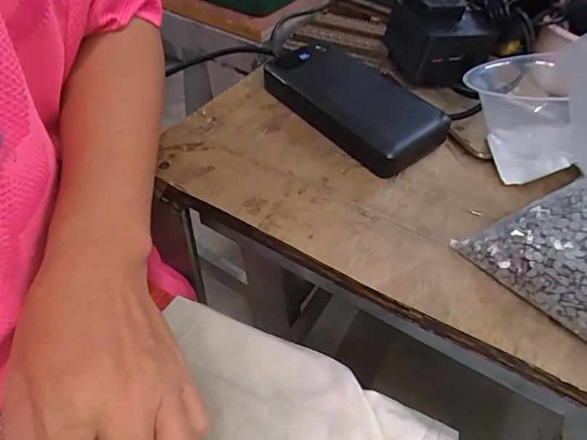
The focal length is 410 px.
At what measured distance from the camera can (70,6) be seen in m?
0.216

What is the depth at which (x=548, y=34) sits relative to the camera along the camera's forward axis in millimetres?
335

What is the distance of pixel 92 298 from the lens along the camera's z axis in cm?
18.5

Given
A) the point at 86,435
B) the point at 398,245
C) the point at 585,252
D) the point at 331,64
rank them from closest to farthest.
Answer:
the point at 86,435
the point at 585,252
the point at 398,245
the point at 331,64

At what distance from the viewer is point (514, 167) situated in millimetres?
305

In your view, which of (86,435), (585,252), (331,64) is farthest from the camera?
(331,64)

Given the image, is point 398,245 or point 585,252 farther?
point 398,245

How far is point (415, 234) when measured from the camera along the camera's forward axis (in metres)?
0.270

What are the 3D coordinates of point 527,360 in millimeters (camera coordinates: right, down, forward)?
(124, 75, 218)

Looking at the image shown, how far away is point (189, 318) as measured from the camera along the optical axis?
10.14 inches

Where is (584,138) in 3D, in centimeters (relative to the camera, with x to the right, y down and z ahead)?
(19.7, -5.5, 27.8)

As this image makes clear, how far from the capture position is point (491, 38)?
378 millimetres

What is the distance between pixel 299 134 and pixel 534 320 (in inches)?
8.27

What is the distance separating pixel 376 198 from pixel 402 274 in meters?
0.063

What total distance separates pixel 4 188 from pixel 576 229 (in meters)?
0.285

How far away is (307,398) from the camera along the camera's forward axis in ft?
0.736

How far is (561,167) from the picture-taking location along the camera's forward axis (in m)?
0.293

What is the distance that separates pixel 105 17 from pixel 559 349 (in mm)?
321

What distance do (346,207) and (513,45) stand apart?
26.7 centimetres

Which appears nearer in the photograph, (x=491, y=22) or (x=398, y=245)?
(x=398, y=245)

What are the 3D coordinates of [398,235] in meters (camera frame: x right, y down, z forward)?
(0.069, 0.010, 0.268)

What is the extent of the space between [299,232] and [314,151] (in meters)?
0.086

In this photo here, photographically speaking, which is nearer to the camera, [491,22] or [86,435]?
[86,435]
